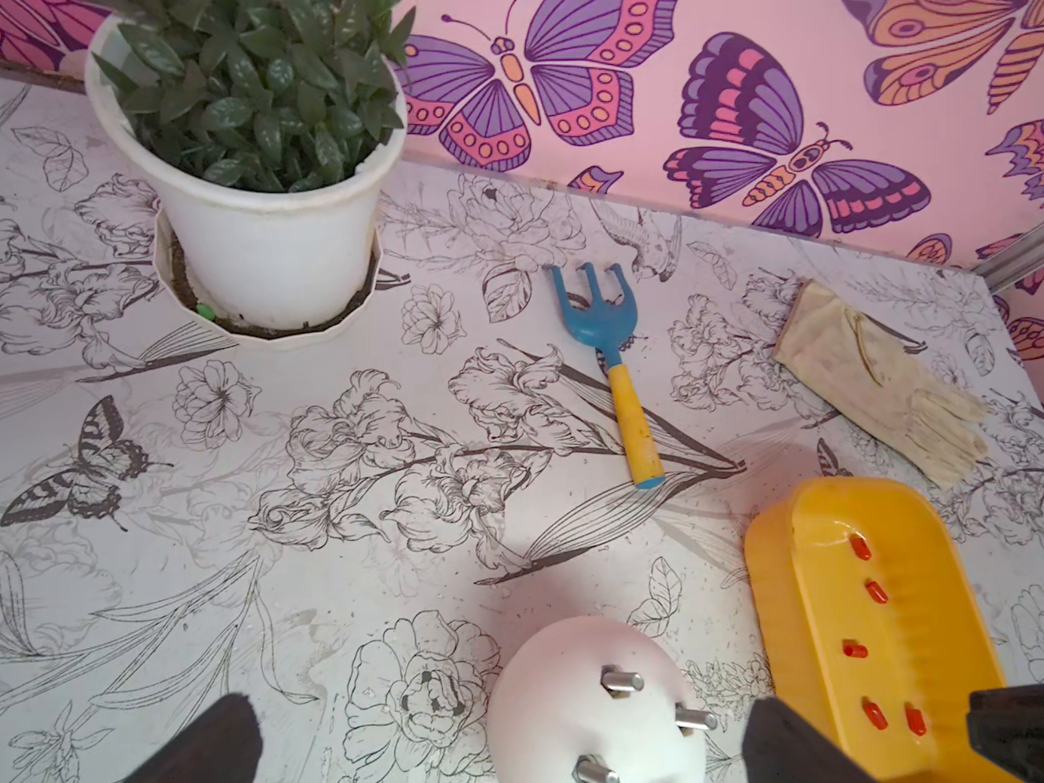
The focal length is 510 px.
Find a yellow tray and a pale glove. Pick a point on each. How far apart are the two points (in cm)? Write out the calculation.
Yellow tray: pixel (928, 662), depth ≈ 41.6 cm
Pale glove: pixel (853, 364), depth ≈ 55.0 cm
Gap in the image plane ≈ 25.1 cm
Depth gap = 55.0 - 41.6 = 13.4 cm
Straight-line distance = sqrt(gap in the image plane^2 + depth gap^2) = sqrt(25.1^2 + 13.4^2) = 28.5 cm
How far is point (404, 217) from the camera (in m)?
0.467
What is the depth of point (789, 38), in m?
0.445
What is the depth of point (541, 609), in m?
0.369
